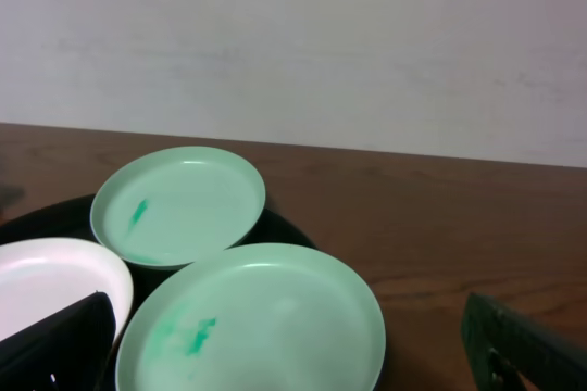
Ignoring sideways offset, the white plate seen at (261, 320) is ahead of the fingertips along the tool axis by 141 mm.
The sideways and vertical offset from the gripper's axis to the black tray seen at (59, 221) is 243 mm to the left and 113 mm down.
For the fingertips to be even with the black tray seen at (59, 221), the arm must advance 260 mm.
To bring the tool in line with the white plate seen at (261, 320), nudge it left.
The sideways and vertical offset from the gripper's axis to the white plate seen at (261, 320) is 17 mm to the left and 137 mm down.
